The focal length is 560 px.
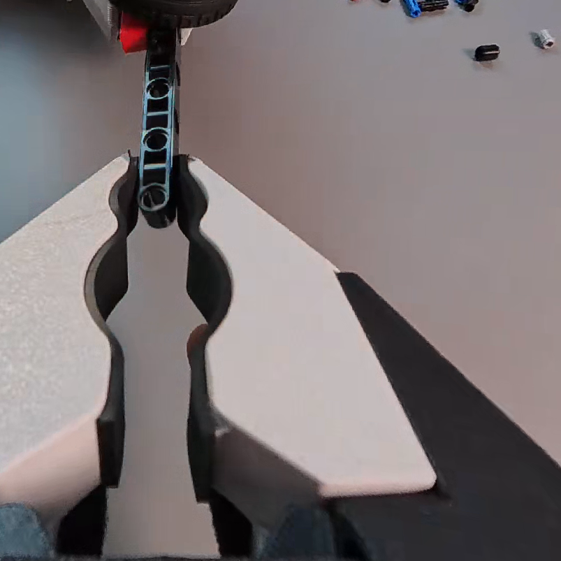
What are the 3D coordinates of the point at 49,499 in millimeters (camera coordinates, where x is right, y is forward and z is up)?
(-29, 68, -26)

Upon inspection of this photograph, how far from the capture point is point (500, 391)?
0.210m

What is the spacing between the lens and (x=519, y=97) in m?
0.285

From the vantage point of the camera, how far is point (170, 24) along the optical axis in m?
0.136

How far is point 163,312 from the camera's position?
0.197m

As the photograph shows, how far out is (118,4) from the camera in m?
0.133

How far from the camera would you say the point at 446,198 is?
246 millimetres

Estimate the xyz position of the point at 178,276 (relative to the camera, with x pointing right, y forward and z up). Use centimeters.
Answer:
(-3.9, 20.5, 0.2)

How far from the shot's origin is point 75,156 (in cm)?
22.1

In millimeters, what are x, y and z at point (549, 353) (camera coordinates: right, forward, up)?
(87, 220, -22)

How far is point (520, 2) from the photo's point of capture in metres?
0.326

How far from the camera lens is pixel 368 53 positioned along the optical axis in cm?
28.5
